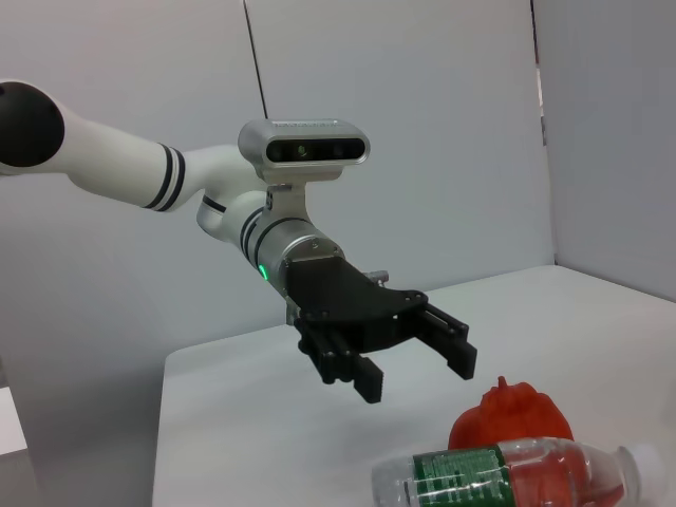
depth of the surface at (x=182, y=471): 54.5 cm.
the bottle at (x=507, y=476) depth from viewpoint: 37.4 cm.
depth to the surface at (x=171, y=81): 80.3 cm.
